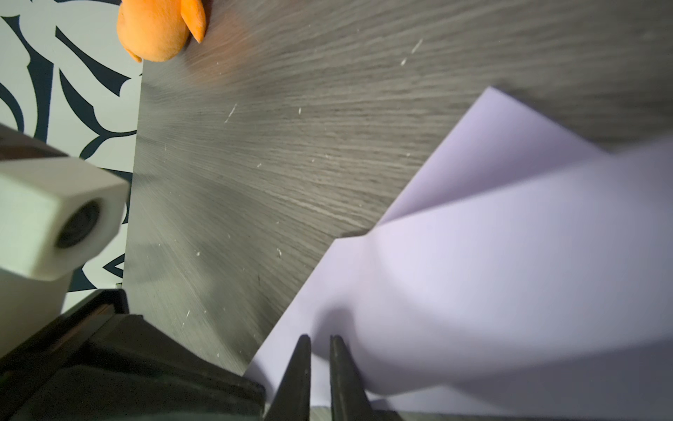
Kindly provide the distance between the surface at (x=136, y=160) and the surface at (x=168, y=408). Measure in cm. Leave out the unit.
51

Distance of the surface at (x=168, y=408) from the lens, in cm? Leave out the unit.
9

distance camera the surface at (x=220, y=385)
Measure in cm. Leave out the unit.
11

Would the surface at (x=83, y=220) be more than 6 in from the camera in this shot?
no

